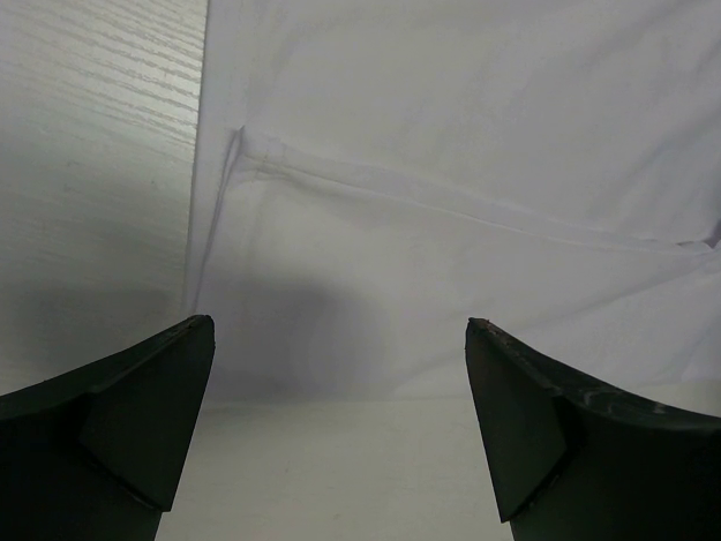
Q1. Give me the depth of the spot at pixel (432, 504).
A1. About 28.3 cm

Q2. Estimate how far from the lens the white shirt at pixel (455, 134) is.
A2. About 22.9 cm

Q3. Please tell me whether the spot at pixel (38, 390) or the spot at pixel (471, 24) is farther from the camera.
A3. The spot at pixel (471, 24)

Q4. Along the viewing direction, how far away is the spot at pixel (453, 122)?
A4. About 22.7 cm

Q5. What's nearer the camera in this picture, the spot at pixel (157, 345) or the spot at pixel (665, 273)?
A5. The spot at pixel (157, 345)

